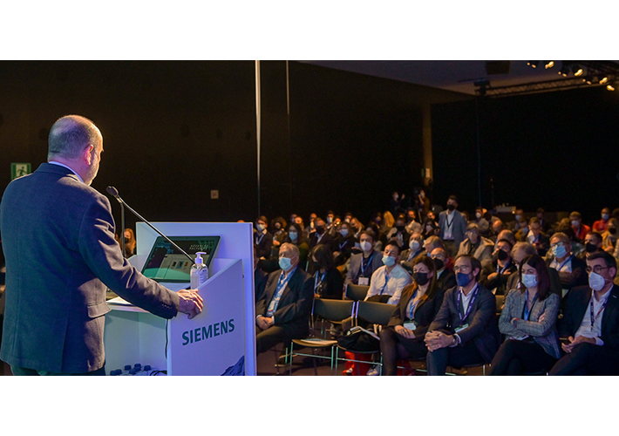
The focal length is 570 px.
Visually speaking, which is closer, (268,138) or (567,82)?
(268,138)

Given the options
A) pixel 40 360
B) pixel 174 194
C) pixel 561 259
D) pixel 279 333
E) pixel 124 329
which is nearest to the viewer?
pixel 40 360

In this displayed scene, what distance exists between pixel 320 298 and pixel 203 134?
24.8ft

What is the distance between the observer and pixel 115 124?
35.7 feet

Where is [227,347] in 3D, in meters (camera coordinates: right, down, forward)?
(-0.45, 0.72, 3.16)

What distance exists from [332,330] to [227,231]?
249 cm

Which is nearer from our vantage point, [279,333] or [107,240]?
[107,240]

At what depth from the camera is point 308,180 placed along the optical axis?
15.0 meters

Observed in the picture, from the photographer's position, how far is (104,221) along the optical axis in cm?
222

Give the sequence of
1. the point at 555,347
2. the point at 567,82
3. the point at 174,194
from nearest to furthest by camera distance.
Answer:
the point at 555,347, the point at 174,194, the point at 567,82

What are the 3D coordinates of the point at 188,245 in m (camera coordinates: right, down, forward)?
(-0.70, 0.16, 3.30)

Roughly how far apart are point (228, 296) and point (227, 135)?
33.5 feet

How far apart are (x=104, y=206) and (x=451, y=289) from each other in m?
3.13

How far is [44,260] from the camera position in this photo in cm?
216

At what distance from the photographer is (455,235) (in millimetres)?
10945

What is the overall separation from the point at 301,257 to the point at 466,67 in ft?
29.7

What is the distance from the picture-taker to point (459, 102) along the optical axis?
17641 millimetres

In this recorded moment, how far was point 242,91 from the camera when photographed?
13.1 metres

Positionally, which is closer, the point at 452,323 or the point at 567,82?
the point at 452,323

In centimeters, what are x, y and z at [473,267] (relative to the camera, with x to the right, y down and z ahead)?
(132, 40, 456)

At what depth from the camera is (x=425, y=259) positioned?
4.83 meters

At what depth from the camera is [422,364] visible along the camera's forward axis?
15.9ft

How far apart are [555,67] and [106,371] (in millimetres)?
14629
